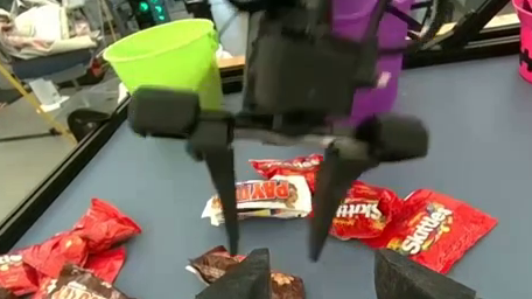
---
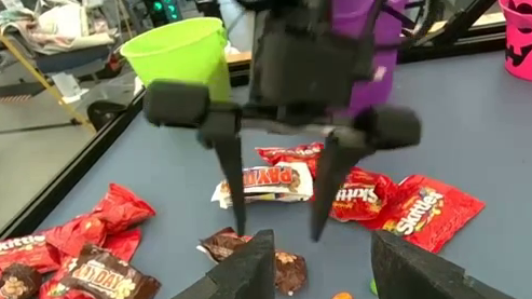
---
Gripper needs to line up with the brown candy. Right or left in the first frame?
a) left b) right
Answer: a) left
